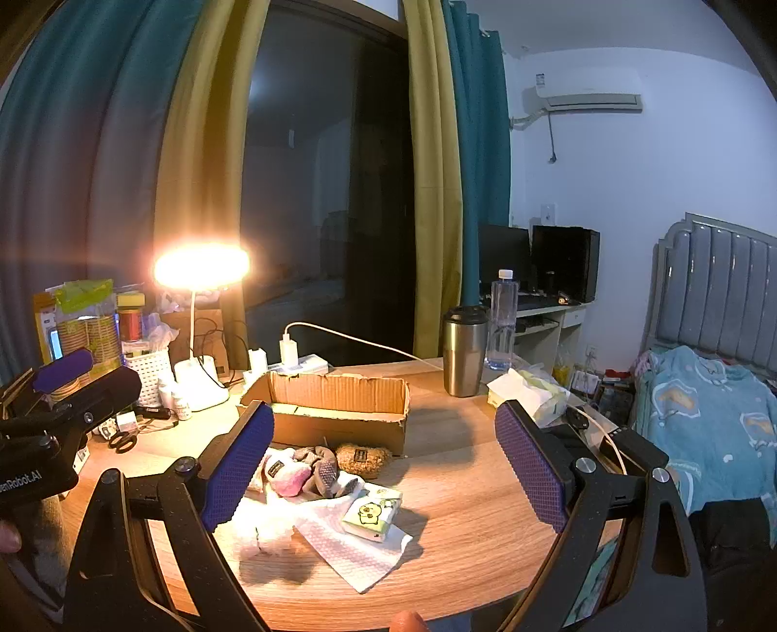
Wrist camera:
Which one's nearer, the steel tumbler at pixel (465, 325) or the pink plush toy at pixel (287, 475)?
The pink plush toy sits closer.
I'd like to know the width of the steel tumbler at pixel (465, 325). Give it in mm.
Looks like 78 millimetres.
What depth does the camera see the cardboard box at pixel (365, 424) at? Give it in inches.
Roughly 15.0 inches.
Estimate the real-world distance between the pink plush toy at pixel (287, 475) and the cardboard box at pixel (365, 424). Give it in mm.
Straight line: 124 millimetres.
